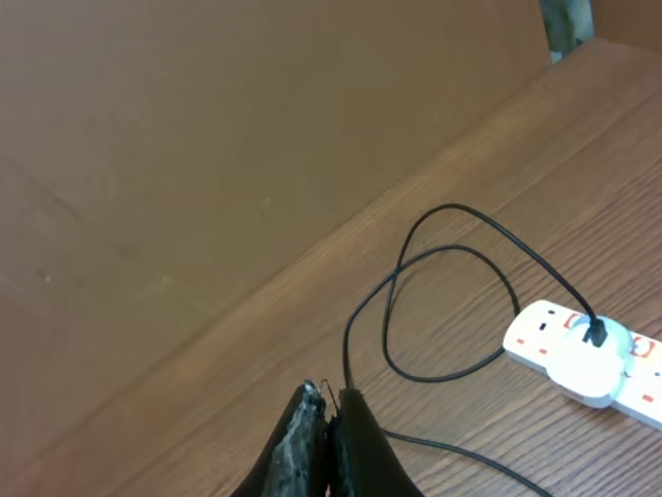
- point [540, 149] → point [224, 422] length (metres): 0.551
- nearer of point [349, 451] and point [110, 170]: point [349, 451]
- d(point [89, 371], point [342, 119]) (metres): 0.546
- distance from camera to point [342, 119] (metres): 0.621
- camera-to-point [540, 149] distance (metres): 0.595
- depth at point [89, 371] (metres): 0.705
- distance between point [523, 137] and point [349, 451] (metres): 0.647
